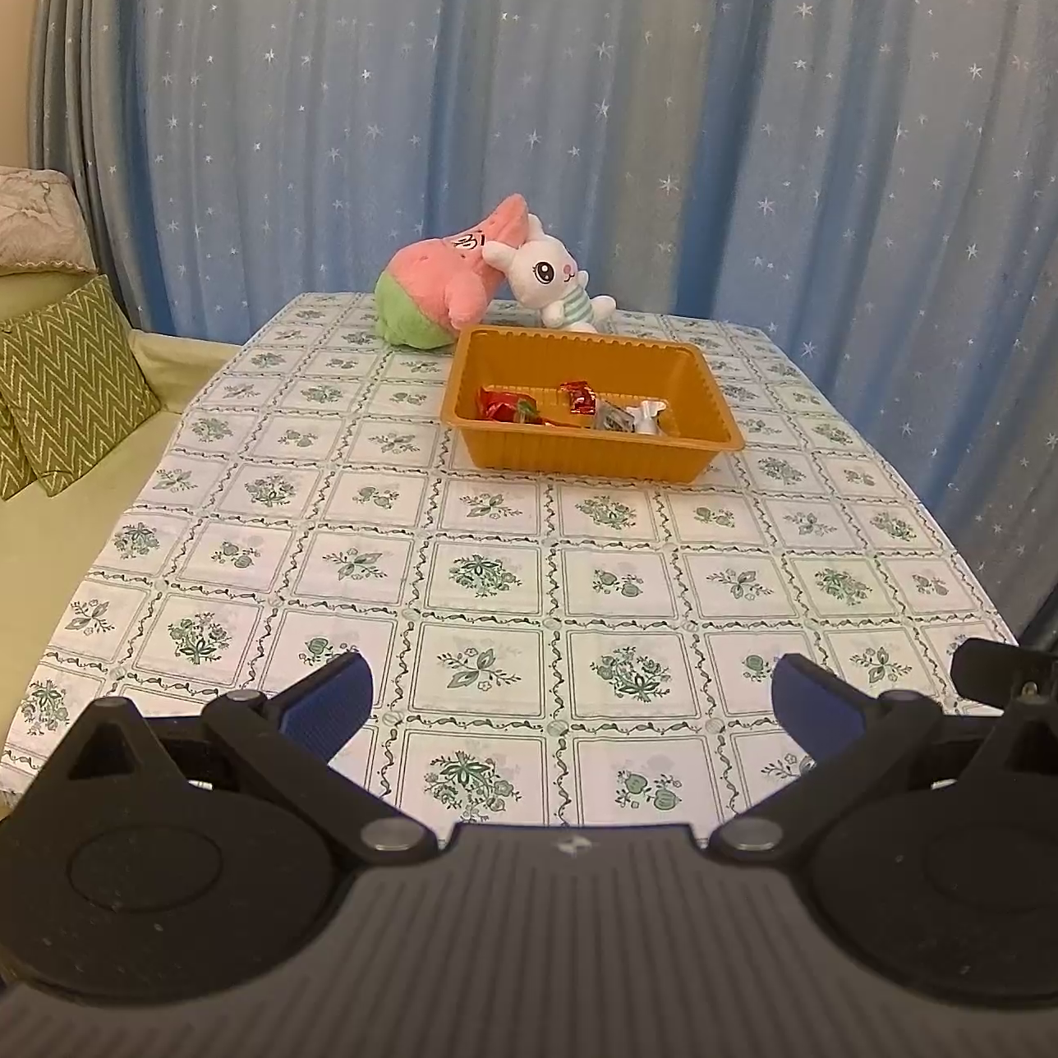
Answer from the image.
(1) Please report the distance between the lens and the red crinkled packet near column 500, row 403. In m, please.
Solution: About 0.606 metres
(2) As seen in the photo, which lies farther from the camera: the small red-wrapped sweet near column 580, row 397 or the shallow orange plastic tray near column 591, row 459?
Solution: The small red-wrapped sweet
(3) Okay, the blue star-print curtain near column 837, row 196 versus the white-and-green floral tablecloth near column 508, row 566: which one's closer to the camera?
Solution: The white-and-green floral tablecloth
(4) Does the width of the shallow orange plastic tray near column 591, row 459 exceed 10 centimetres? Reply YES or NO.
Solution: YES
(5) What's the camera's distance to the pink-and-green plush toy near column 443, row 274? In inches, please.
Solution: About 27.5 inches
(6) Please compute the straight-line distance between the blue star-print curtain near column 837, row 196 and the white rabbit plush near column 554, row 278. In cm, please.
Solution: About 56.3 centimetres
